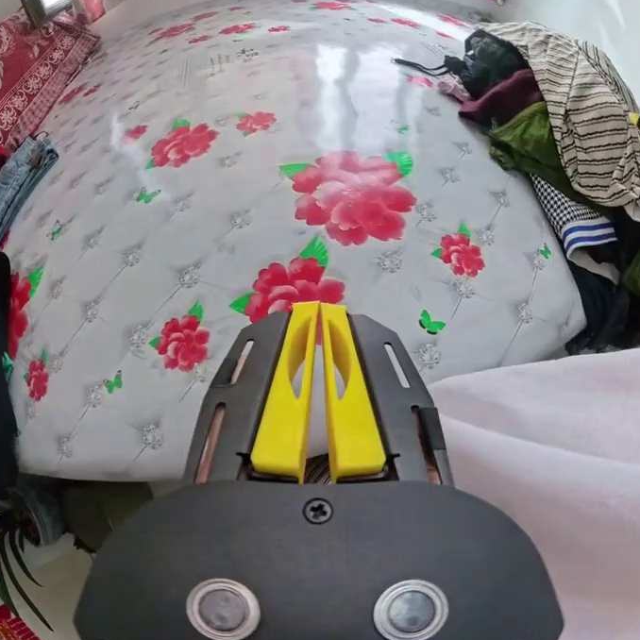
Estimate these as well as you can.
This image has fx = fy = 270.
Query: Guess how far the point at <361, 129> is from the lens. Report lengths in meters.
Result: 0.424
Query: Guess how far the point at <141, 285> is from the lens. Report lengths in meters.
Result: 0.340
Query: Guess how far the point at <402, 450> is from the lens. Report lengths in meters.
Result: 0.065
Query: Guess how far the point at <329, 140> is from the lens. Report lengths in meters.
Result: 0.413
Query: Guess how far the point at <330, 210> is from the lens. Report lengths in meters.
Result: 0.371
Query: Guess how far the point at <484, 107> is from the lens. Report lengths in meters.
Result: 0.398
